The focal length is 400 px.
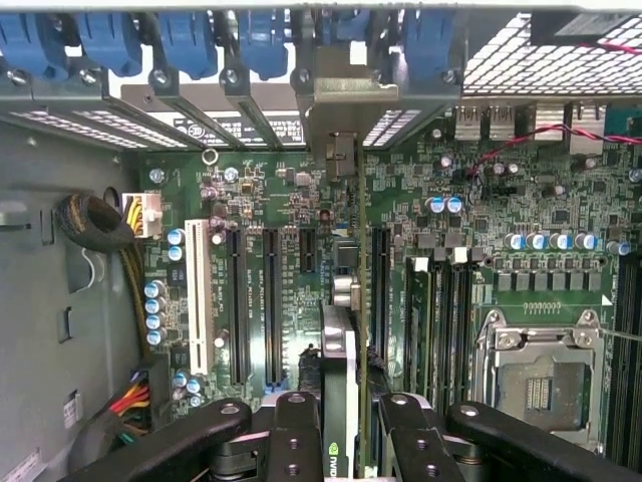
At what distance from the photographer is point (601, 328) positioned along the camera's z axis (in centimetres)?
22.5

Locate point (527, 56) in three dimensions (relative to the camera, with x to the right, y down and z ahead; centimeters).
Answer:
(7.1, -6.5, 13.4)

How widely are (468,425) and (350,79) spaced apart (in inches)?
3.76

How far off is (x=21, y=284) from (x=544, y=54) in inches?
7.97

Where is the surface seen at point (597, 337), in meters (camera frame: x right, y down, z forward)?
(0.162, 0.054, 0.228)

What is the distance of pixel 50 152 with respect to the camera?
0.158 meters

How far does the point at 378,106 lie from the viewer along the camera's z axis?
0.121 metres

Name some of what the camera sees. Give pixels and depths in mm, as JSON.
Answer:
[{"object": "processor socket", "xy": [538, 378], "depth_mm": 231}, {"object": "gpu", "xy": [341, 332], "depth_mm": 142}, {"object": "green motherboard", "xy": [483, 201], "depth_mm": 222}]

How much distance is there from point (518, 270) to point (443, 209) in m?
0.057

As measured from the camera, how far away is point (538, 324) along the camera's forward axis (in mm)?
229

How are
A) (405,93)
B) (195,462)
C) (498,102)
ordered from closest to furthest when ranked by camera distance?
(195,462)
(405,93)
(498,102)

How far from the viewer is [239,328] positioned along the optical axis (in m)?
0.228

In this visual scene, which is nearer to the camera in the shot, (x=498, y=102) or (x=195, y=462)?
(x=195, y=462)

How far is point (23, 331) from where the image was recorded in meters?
0.145

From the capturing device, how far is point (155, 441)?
0.085 meters

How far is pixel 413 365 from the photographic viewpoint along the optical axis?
23.0cm

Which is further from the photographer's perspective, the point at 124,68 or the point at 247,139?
the point at 247,139

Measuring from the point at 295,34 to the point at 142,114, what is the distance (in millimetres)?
64
